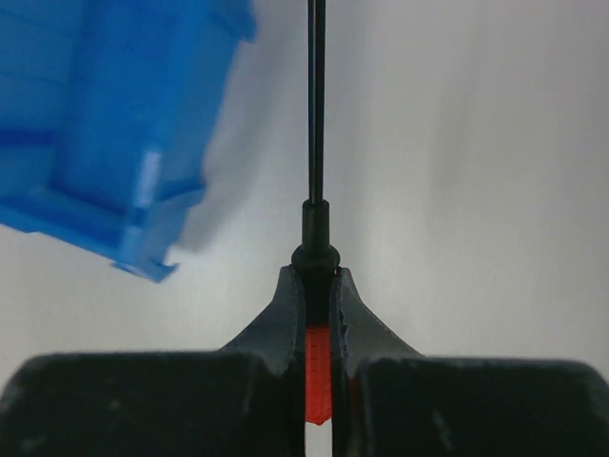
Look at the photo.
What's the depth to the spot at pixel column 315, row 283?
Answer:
It's roughly 126 mm from the lens.
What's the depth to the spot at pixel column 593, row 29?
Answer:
It's roughly 297 mm from the lens.
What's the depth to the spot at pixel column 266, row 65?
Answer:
It's roughly 330 mm from the lens.
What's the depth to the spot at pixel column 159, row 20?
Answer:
It's roughly 330 mm from the lens.
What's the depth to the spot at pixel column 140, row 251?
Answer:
It's roughly 286 mm from the lens.
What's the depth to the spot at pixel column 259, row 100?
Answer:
It's roughly 337 mm from the lens.
